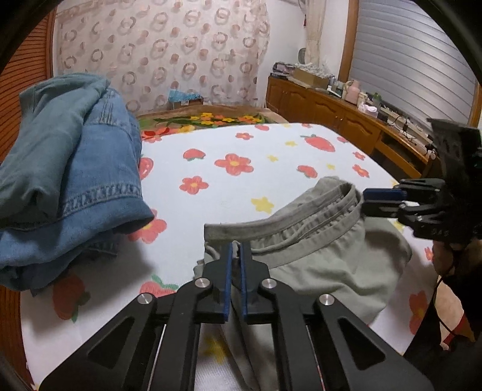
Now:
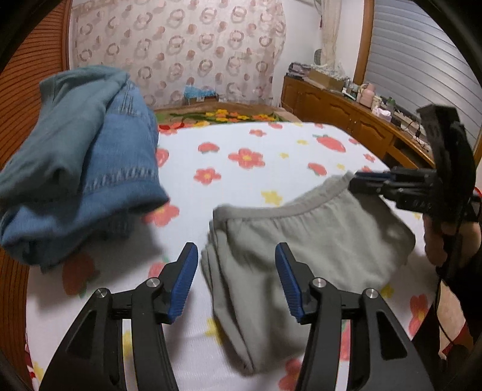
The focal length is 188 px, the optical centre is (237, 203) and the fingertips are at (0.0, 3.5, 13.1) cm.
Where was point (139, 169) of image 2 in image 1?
[120, 185]
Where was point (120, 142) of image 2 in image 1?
[99, 156]
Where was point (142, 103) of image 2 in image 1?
[122, 110]
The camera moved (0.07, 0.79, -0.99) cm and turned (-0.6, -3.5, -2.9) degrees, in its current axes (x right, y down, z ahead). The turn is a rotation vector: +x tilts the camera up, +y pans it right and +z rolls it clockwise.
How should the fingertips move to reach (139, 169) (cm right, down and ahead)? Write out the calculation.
Match in image 1: (120, 185)
Lens distortion: too large to triangulate
Estimated depth ≈ 11.9 cm
Right of the camera ≈ -6.9 cm
Down from the camera ≈ -2.4 cm
Offset = (right, down, depth) − fingertips = (-6.9, -2.4, 11.9) − (0.0, 3.5, 13.1) = (-6.9, -5.9, -1.2) cm
Would the fingertips close on that exact spot? no
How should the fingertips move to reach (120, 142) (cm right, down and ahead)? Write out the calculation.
Match in image 1: (99, 156)
Lens distortion: too large to triangulate
Estimated depth ≈ 12.0 cm
Right of the camera ≈ -9.1 cm
Down from the camera ≈ -4.7 cm
Offset = (right, down, depth) − fingertips = (-9.1, -4.7, 12.0) − (0.0, 3.5, 13.1) = (-9.1, -8.2, -1.1) cm
Would the fingertips close on that exact spot? no
